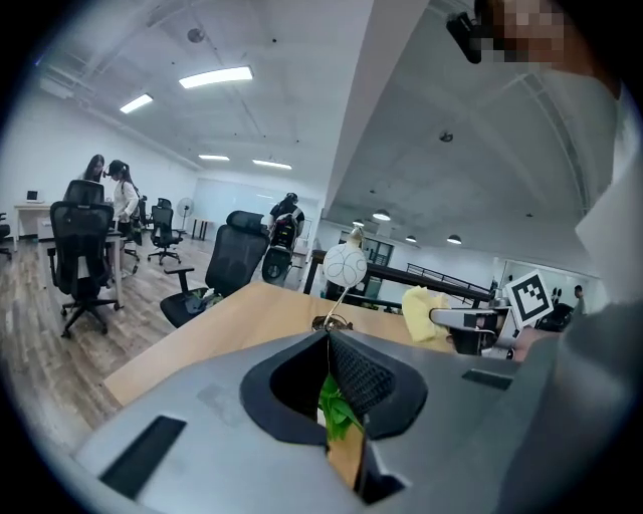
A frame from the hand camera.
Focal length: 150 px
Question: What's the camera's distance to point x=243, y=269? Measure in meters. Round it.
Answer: It's 1.09 m away.

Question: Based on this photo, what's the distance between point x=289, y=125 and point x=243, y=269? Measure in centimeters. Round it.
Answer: I'd say 386 cm.

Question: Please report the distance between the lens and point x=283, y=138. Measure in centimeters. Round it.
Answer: The camera is 355 cm from point x=283, y=138.

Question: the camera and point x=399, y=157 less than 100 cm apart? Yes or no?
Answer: no

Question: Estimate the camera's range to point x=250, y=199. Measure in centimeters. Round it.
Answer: That's 468 cm.

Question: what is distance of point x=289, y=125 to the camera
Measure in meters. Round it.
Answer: Maybe 3.03 m.

